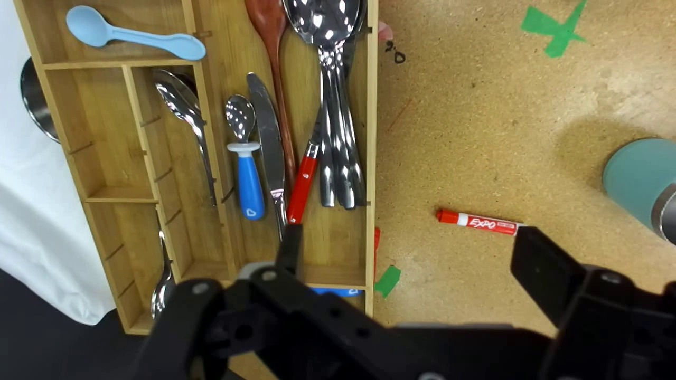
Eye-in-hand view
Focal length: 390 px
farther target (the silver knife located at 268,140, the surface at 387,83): The surface at 387,83
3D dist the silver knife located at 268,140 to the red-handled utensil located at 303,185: 6cm
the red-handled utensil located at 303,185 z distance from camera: 38cm
